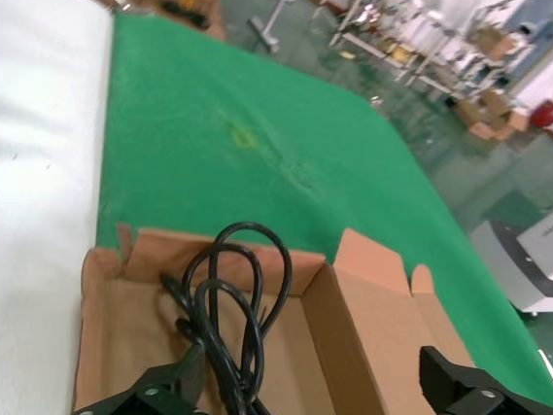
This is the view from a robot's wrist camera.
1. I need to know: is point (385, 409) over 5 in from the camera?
Yep.
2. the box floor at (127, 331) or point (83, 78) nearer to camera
box floor at (127, 331)
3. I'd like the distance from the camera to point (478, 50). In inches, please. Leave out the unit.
163.8
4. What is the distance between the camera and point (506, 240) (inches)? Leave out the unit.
79.7
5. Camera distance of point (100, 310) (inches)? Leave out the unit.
10.1
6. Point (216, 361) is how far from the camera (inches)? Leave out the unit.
10.4
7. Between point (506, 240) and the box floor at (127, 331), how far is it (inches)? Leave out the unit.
87.3
